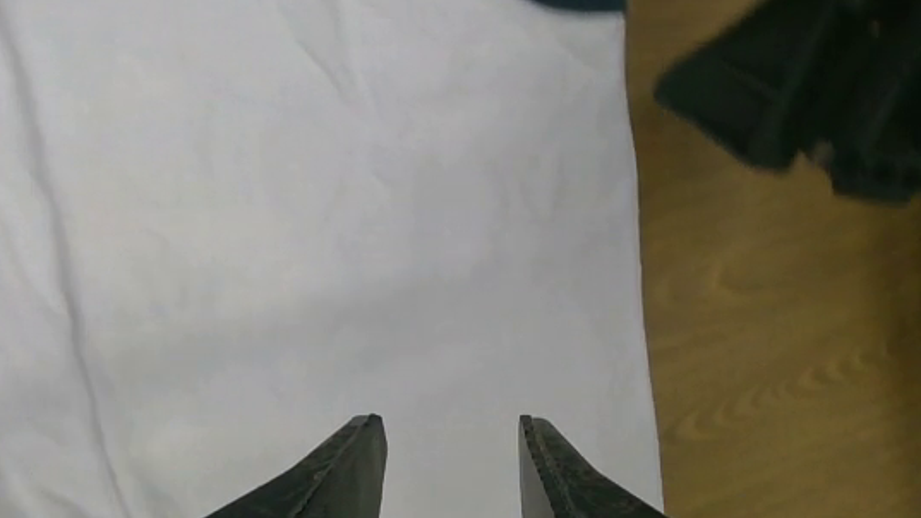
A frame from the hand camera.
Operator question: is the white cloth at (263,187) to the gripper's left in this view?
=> Yes
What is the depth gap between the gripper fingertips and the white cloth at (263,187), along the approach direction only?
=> 13.5 centimeters forward.
